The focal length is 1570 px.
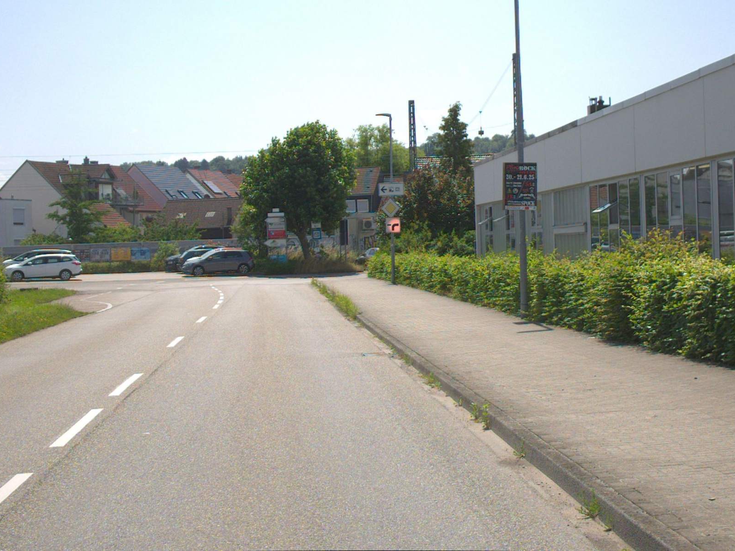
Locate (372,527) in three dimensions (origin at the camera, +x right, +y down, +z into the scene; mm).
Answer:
(25, 1390, 8748)

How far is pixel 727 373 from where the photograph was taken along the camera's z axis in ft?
51.3

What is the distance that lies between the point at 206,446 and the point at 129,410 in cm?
296

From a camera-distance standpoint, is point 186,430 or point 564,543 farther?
point 186,430

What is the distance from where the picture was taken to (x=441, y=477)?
1056 centimetres

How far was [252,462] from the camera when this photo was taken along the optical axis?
1119cm

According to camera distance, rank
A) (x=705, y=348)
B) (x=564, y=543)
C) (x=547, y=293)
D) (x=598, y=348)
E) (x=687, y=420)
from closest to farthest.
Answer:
(x=564, y=543) < (x=687, y=420) < (x=705, y=348) < (x=598, y=348) < (x=547, y=293)

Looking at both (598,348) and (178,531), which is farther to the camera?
(598,348)

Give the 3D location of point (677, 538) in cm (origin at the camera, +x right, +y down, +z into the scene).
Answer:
(148, 125, 751)

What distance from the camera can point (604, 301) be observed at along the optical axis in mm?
23336

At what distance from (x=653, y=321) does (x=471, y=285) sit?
2099 cm

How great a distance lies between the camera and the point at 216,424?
13.7 m

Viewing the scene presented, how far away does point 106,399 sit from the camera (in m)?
16.3

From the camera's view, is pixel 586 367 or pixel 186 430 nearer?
pixel 186 430

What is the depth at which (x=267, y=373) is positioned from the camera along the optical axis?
1948 centimetres

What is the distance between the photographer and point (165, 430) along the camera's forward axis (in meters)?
13.4

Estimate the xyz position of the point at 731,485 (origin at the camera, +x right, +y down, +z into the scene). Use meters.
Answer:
(2.08, 1.19, 8.99)

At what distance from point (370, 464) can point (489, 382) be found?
17.6 ft

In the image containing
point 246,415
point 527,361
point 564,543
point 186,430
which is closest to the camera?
point 564,543

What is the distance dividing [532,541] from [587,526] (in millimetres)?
474

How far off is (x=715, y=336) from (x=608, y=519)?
8.91 metres

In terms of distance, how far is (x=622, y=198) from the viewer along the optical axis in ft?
116

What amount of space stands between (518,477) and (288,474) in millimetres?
1565
